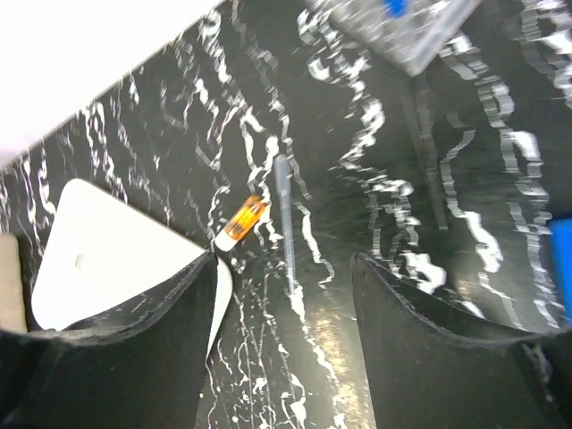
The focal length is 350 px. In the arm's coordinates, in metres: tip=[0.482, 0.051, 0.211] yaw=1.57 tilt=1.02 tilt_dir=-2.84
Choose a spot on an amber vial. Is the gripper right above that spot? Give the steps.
Amber vial: at (251, 212)
Where the gripper would land: (378, 254)
Offset right in the image ≈ -0.126 m
Offset up in the image ≈ 0.043 m
Image right, in the arm's axes = (cos(yaw), sin(yaw)) = (cos(1.57), sin(1.57)) = (0.001, 1.000)
Image up, in the arm's axes = (-sin(yaw), cos(yaw)) = (-1.000, 0.001)
Move = offset right × image right + offset up × image up = -0.126 × (0.001, 1.000) + 0.043 × (-1.000, 0.001) = (-0.043, -0.126) m
Target = tip + move = (0.482, 0.051) + (-0.043, -0.126) = (0.439, -0.075) m
Distance to move = √((-0.043)² + (-0.126)²) = 0.133 m
Lined up (within 0.02 m)? 0.133 ≥ 0.02, so no
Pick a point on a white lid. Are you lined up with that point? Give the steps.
White lid: at (225, 241)
Where the gripper would land: (378, 254)
Offset right in the image ≈ -0.153 m
Offset up in the image ≈ 0.013 m
Image right, in the arm's axes = (cos(yaw), sin(yaw)) = (cos(1.57), sin(1.57)) = (0.001, 1.000)
Image up, in the arm's axes = (-sin(yaw), cos(yaw)) = (-1.000, 0.001)
Move = offset right × image right + offset up × image up = -0.153 × (0.001, 1.000) + 0.013 × (-1.000, 0.001) = (-0.013, -0.153) m
Target = tip + move = (0.482, 0.051) + (-0.013, -0.153) = (0.469, -0.102) m
Distance to move = √((-0.013)² + (-0.153)²) = 0.154 m
Lined up (within 0.02 m)? 0.154 ≥ 0.02, so no
